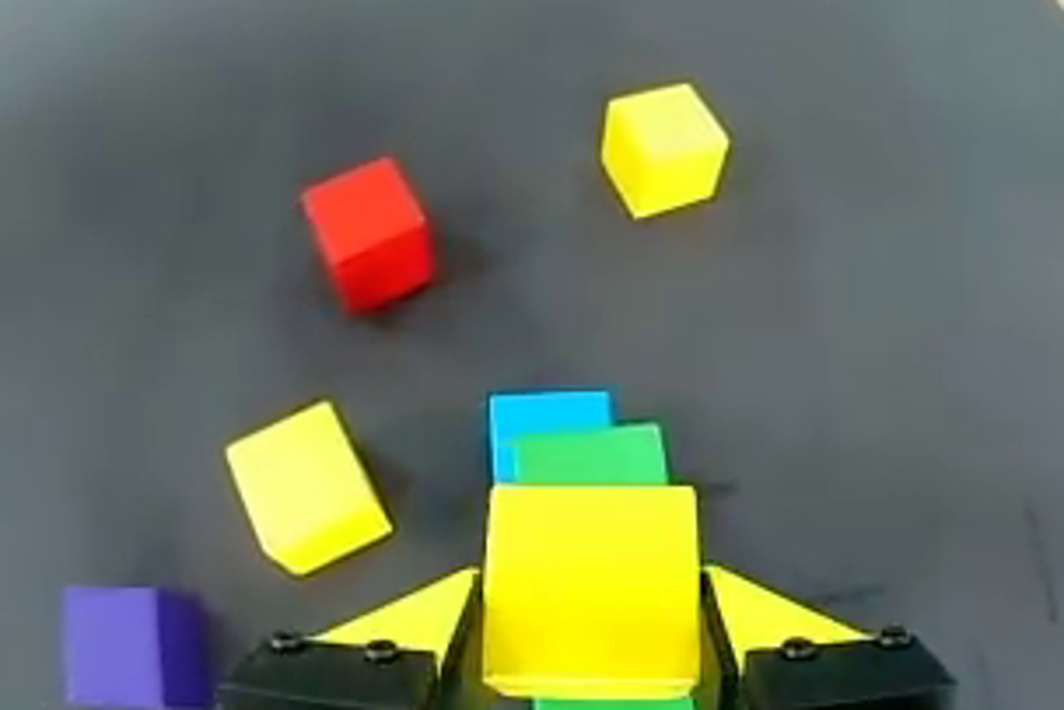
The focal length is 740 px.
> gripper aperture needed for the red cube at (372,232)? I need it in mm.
30
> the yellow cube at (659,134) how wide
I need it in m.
0.043
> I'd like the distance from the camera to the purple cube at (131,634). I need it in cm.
13.5
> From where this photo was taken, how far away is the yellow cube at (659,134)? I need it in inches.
9.2
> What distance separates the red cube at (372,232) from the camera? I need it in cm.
20.2
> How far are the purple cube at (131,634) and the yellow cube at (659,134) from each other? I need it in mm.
210
